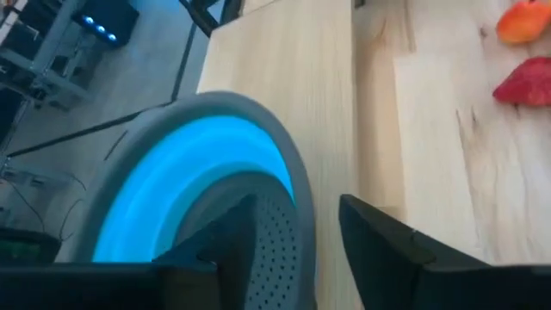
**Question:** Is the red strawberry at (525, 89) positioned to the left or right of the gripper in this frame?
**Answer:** The answer is right.

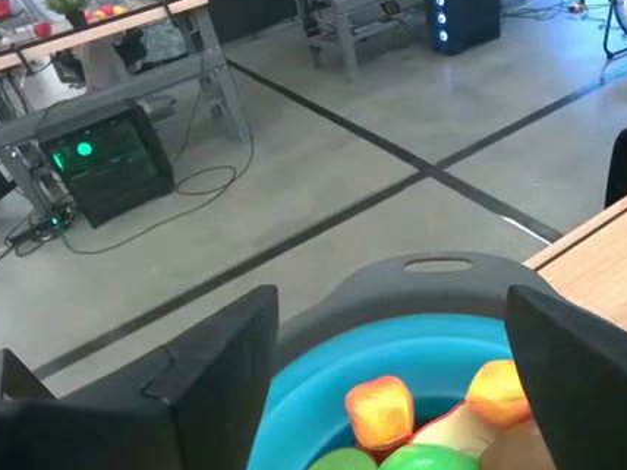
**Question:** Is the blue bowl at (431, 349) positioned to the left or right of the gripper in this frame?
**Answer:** The answer is right.

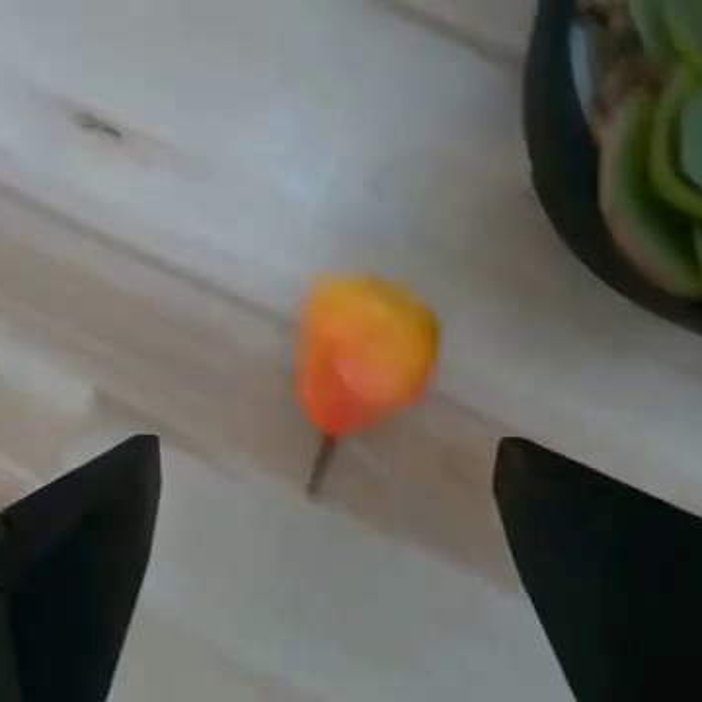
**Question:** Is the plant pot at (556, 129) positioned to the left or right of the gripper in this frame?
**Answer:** The answer is right.

